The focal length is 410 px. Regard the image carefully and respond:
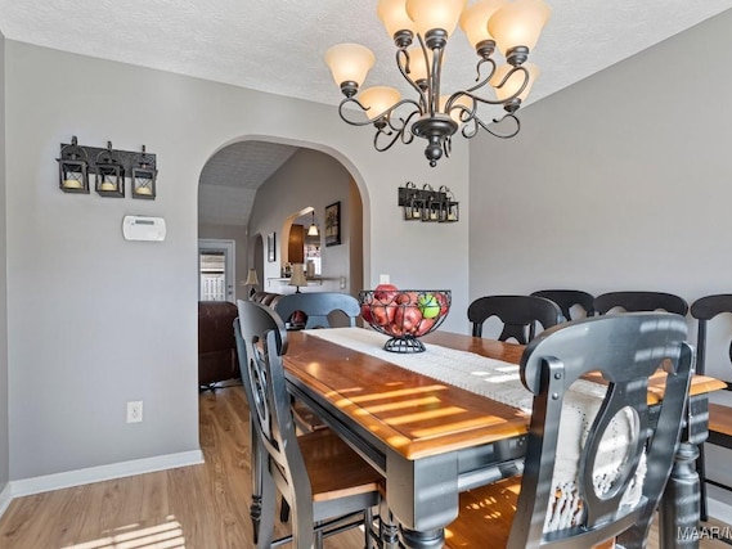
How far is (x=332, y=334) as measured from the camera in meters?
2.00

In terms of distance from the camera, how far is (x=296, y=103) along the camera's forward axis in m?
2.81

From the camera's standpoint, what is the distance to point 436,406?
3.08ft

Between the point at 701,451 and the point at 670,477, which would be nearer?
the point at 670,477

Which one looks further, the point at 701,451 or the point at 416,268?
the point at 416,268

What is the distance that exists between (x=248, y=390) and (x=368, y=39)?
1.84m

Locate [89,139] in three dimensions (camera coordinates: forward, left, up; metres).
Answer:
(2.24, 1.54, 0.75)

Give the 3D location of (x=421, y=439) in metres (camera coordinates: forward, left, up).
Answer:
(0.77, -0.10, -0.30)

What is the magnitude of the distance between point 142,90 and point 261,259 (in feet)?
18.7

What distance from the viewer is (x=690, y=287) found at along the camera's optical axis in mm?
2152

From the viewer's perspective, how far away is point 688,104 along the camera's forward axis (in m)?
2.16

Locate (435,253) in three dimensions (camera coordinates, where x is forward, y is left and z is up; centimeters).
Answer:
(341, -56, 17)

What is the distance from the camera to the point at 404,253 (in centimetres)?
325

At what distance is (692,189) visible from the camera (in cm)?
215

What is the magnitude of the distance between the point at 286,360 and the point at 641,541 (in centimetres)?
108

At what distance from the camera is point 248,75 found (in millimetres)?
2512

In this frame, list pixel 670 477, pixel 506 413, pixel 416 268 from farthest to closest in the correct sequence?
pixel 416 268
pixel 670 477
pixel 506 413

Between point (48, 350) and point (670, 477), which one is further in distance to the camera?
point (48, 350)

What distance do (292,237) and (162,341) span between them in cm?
435

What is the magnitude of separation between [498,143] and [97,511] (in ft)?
11.3

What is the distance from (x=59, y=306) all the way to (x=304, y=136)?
70.6 inches

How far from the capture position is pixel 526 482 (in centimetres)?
80

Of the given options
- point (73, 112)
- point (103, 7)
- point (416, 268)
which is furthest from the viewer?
point (416, 268)
